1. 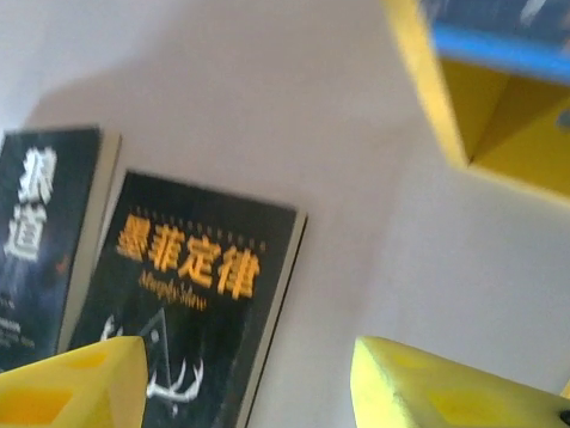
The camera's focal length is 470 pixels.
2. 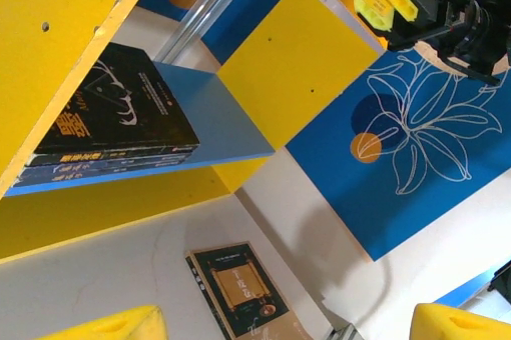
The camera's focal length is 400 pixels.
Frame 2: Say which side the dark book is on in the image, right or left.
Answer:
left
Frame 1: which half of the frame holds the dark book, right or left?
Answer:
left
